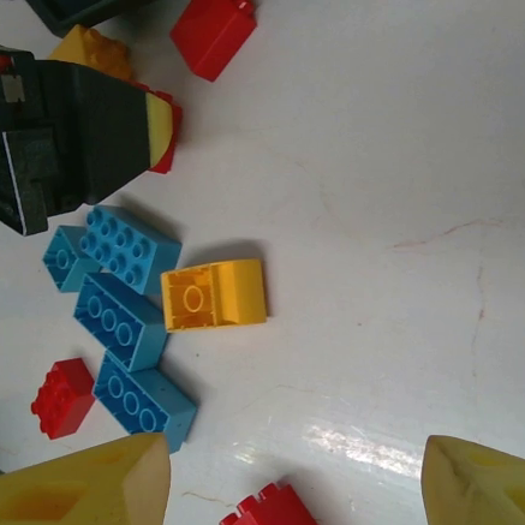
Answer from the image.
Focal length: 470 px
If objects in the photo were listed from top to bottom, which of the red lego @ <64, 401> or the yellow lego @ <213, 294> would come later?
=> The red lego.
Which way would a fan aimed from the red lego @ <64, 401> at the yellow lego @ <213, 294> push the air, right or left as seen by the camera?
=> Right.
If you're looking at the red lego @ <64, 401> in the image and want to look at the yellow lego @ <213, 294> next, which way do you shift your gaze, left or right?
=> Right.
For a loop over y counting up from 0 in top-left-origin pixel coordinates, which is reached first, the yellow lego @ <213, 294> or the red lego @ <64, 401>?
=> The yellow lego.
